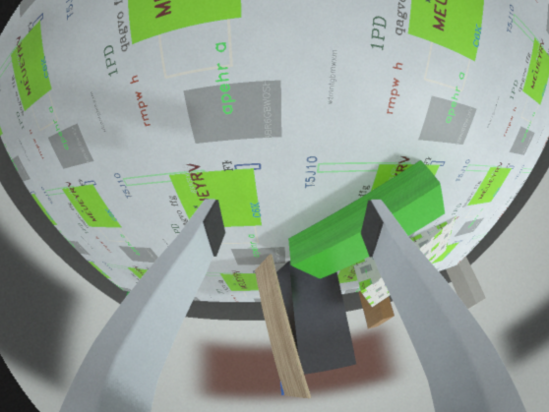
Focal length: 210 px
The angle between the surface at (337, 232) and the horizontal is 90 degrees.
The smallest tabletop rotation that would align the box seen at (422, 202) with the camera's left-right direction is 42 degrees.
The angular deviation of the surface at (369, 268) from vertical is 0 degrees.
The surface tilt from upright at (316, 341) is 0 degrees.
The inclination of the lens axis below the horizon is 44 degrees.
